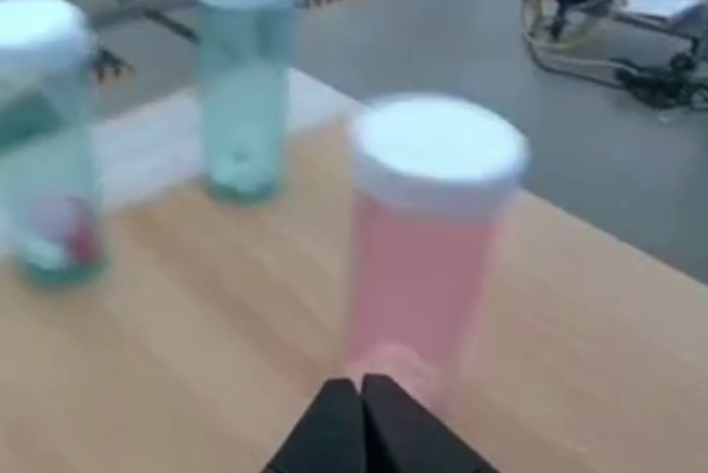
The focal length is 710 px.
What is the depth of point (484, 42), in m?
2.713
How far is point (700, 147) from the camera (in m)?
2.182
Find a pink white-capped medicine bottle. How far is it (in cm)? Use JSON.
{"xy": [438, 151], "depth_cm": 10.4}
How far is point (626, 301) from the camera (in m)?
0.174
